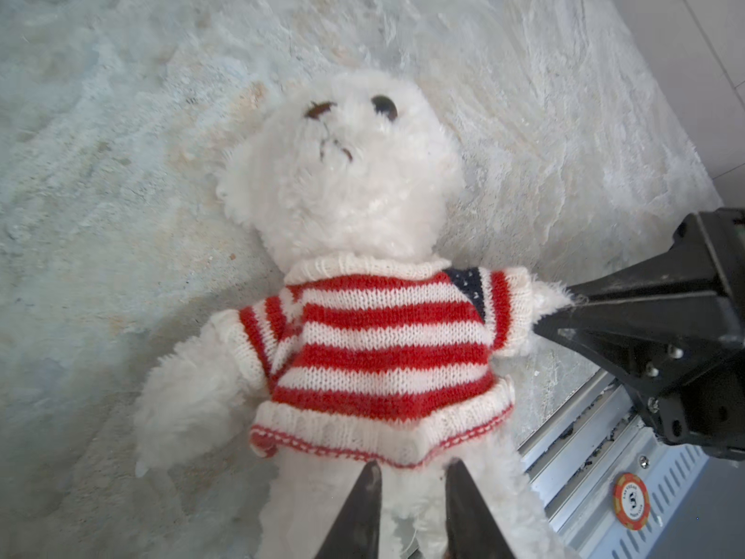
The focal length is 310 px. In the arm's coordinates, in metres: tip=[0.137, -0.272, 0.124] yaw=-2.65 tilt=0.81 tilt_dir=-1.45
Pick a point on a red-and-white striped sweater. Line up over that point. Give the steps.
Red-and-white striped sweater: pixel (382, 347)
Going straight down, the gripper lands at: (380, 459)
Gap right in the picture ≈ -0.001 m
Gap up in the picture ≈ 0.040 m
Picture right, in the arm's axes = (cos(yaw), sin(yaw)) = (cos(-2.65), sin(-2.65)) = (-0.882, -0.472)
Picture up, in the arm's axes = (-sin(yaw), cos(yaw)) = (0.472, -0.882)
Move = gap right * picture right + gap up * picture up = -0.001 * (-0.882, -0.472) + 0.040 * (0.472, -0.882) = (0.020, -0.035) m
Goal = tip + move = (0.137, -0.272) + (0.020, -0.035) = (0.157, -0.307) m
Distance to move = sqrt(0.020^2 + (-0.035)^2) = 0.040 m
Lined up already (within 0.02 m)? 0.040 >= 0.02, so no
